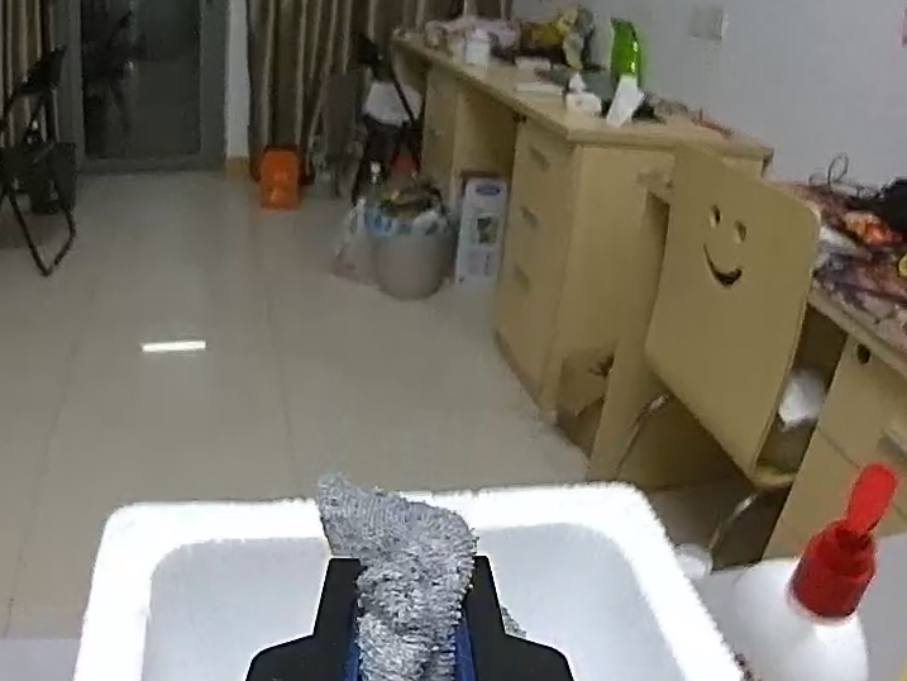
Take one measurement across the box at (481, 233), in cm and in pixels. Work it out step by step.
True span: about 35.9 cm
Edge pixels: (477, 284), (486, 177)
Span in the image = sqrt((486 - 477)^2 + (284 - 177)^2) = 107 px
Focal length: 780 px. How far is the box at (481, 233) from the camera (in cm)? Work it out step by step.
Distance = focal length * true span / span in the image = 780 * 35.9 / 107 = 261.7 cm
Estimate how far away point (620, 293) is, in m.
1.806
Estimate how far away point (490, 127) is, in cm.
240.1
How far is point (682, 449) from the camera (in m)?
1.611
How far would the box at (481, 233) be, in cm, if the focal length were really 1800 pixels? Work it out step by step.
Distance = focal length * true span / span in the image = 1800 * 35.9 / 107 = 603.9 cm
